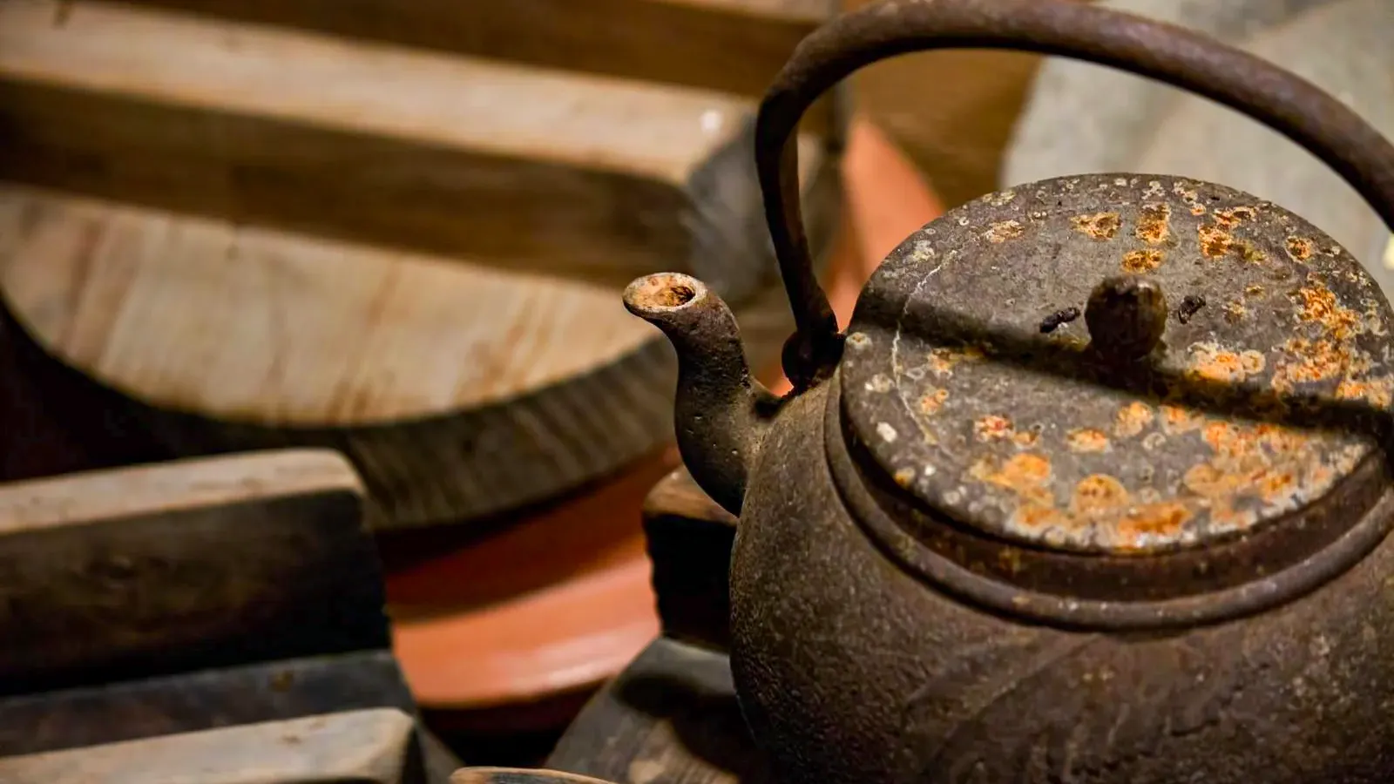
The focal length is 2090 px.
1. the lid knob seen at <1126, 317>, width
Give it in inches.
0.8 in.
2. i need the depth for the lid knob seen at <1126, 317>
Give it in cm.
49.3 cm.
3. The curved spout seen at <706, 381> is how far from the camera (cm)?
56.6 cm.
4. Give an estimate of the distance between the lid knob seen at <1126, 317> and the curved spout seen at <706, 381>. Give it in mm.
123 mm.
